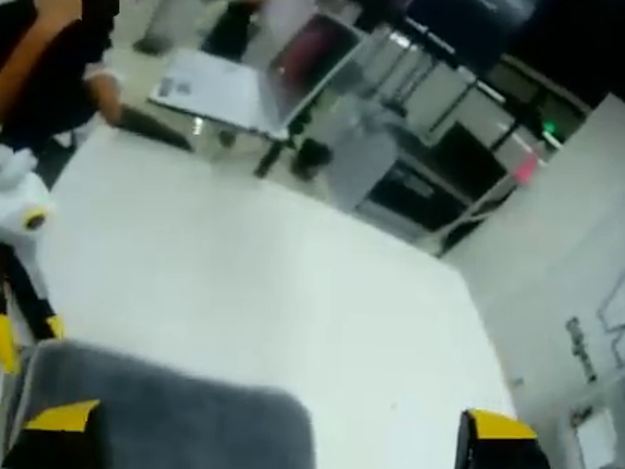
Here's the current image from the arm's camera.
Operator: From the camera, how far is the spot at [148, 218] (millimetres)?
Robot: 429 mm.
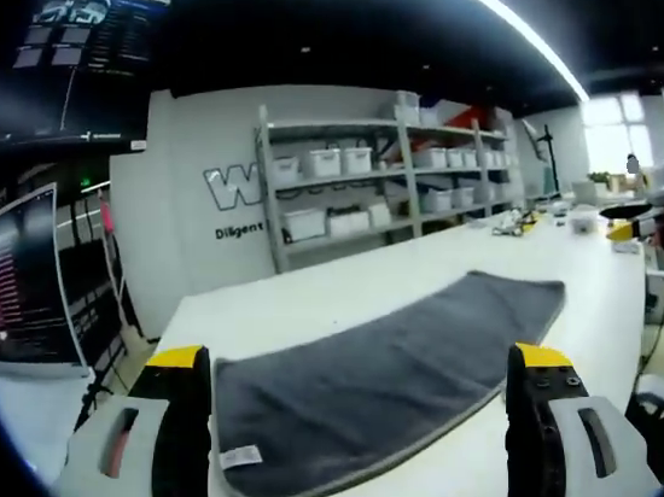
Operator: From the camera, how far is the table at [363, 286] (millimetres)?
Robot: 790 mm.
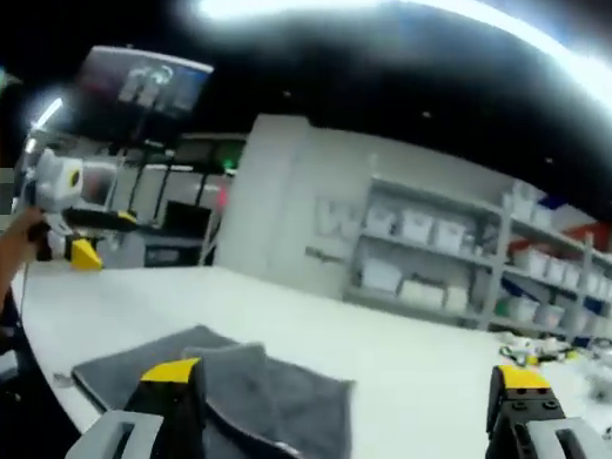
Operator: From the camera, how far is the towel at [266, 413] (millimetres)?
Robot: 236 mm.
